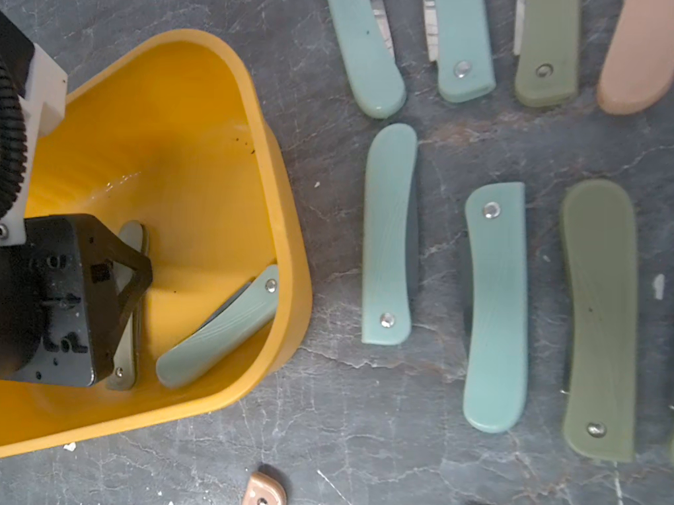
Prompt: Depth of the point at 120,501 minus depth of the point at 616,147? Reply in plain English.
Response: Looks like 3.6 centimetres.

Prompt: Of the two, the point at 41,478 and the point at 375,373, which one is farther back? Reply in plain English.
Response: The point at 41,478 is the farther one.

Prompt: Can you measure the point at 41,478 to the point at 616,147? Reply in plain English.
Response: Close to 38.2 centimetres.

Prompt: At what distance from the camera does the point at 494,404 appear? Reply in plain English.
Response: Close to 20.6 centimetres.

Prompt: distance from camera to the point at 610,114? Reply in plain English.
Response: Maybe 22.1 centimetres.

